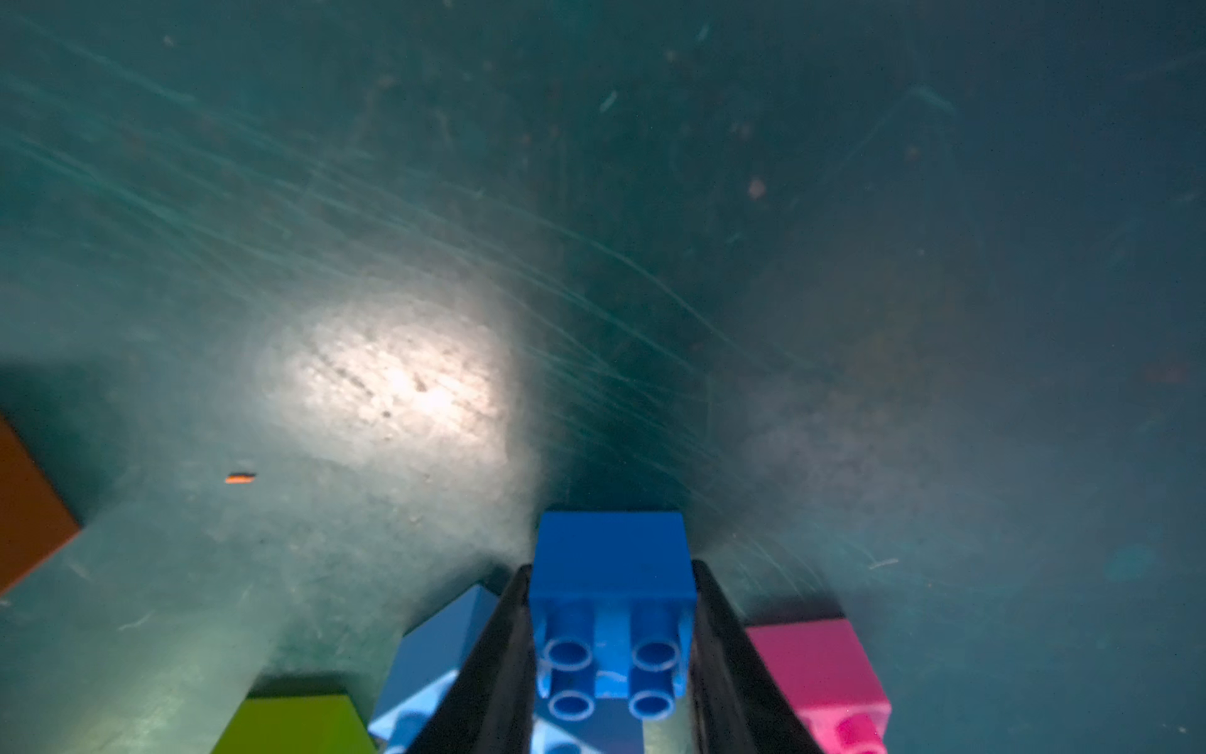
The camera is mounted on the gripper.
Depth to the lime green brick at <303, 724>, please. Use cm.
11.7 cm
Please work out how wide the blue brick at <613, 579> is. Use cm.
3.0 cm
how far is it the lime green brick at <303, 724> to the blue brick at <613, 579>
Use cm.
10.7 cm
